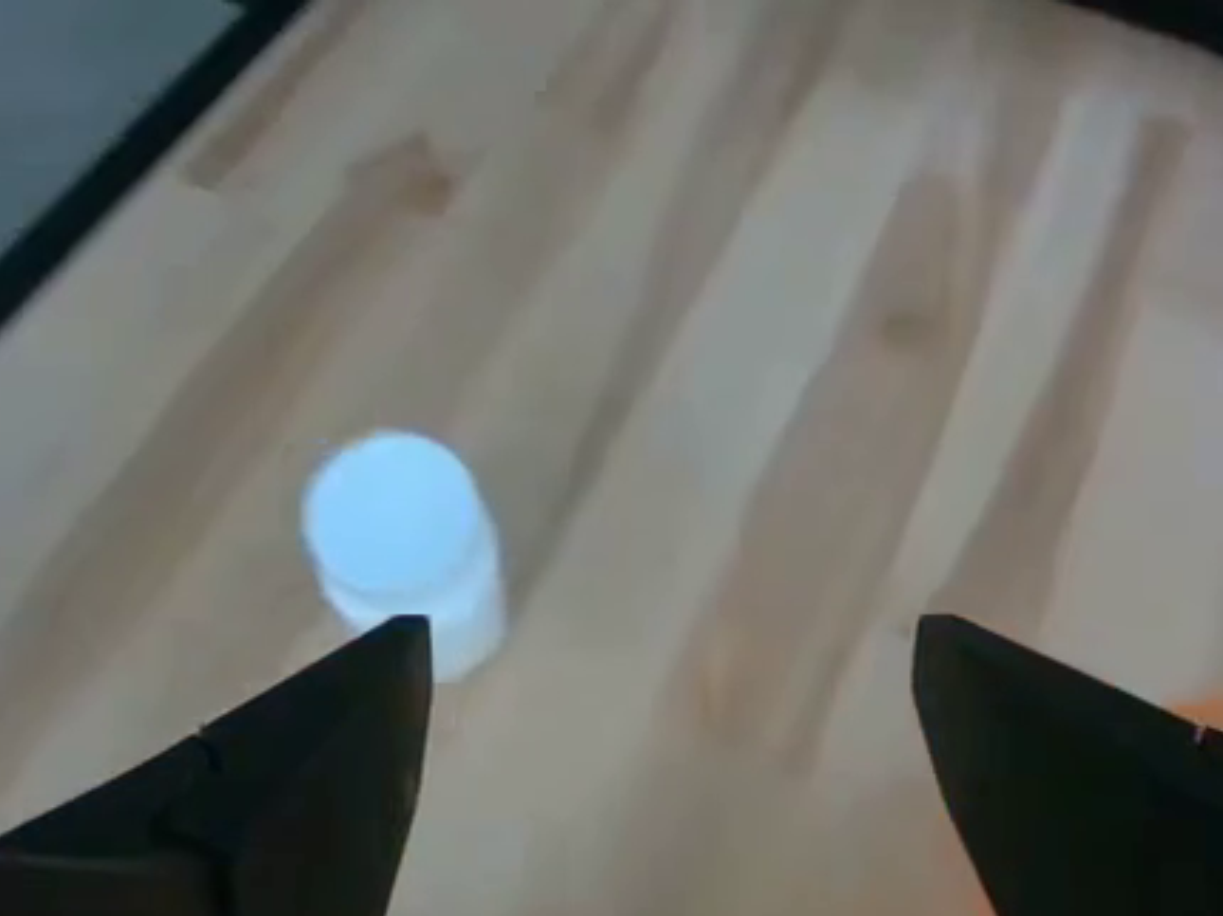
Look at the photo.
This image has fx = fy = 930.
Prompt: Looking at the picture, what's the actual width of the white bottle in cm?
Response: 3.7

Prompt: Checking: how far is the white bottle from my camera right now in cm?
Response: 18.9

